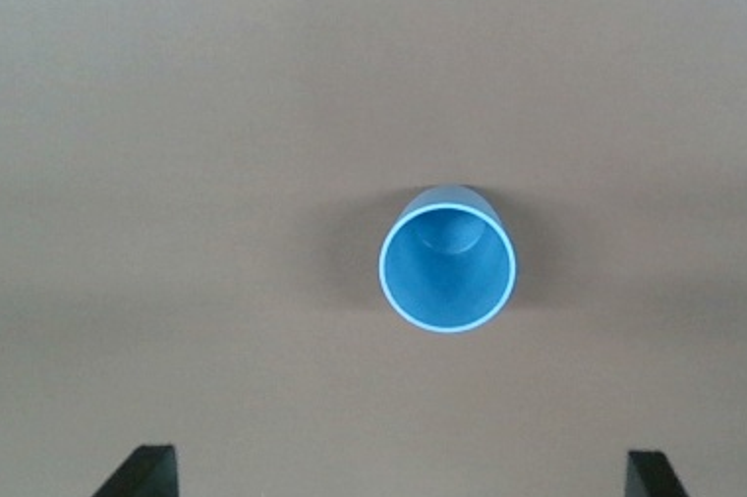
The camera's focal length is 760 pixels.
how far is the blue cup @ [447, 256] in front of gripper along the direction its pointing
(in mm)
373 mm.
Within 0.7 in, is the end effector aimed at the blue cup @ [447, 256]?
No.
